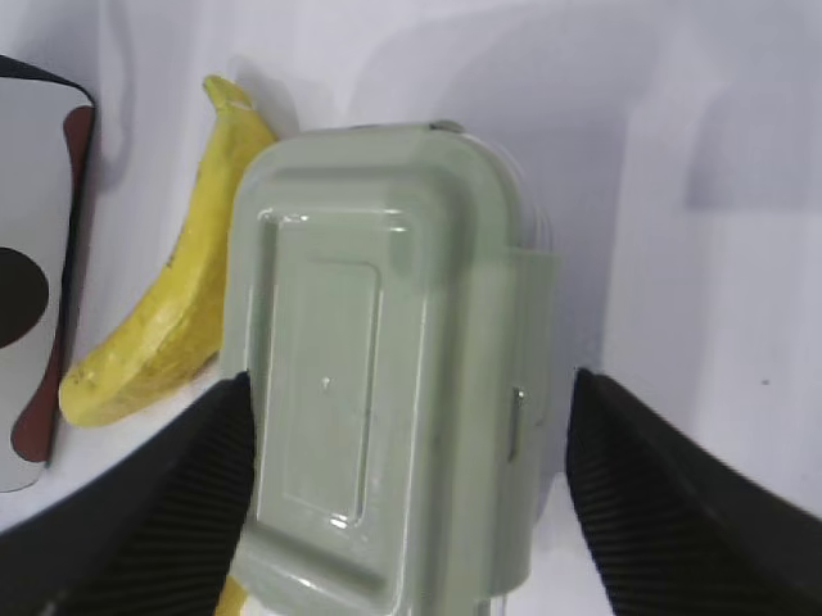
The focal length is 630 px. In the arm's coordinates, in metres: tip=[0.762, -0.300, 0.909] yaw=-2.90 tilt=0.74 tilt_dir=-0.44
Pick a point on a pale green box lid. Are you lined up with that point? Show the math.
Pale green box lid: pixel (387, 298)
Spot straight below the gripper: (489, 392)
Error right in the picture ≈ -0.027 m
Error up in the picture ≈ 0.023 m
Picture right, in the arm's axes = (cos(yaw), sin(yaw)) = (cos(-2.90), sin(-2.90)) = (-0.971, -0.239)
Picture up, in the arm's axes = (-sin(yaw), cos(yaw)) = (0.239, -0.971)
Move = error right · picture right + error up · picture up = -0.027 · (-0.971, -0.239) + 0.023 · (0.239, -0.971) = (0.032, -0.016) m
Target = tip + move = (0.762, -0.300) + (0.032, -0.016) = (0.794, -0.316) m
Distance to move = √(0.032² + (-0.016)²) = 0.036 m
Lined up (within 0.02 m)? 0.036 ≥ 0.02, so no
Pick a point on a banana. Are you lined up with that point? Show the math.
Banana: pixel (170, 334)
Spot straight below the gripper: (489, 392)
Error right in the picture ≈ -0.157 m
Error up in the picture ≈ 0.008 m
Picture right, in the arm's axes = (cos(yaw), sin(yaw)) = (cos(-2.90), sin(-2.90)) = (-0.971, -0.239)
Picture up, in the arm's axes = (-sin(yaw), cos(yaw)) = (0.239, -0.971)
Move = error right · picture right + error up · picture up = -0.157 · (-0.971, -0.239) + 0.008 · (0.239, -0.971) = (0.154, 0.030) m
Target = tip + move = (0.762, -0.300) + (0.154, 0.030) = (0.916, -0.270) m
Distance to move = √(0.154² + 0.030²) = 0.157 m
Lined up (within 0.02 m)? 0.157 ≥ 0.02, so no
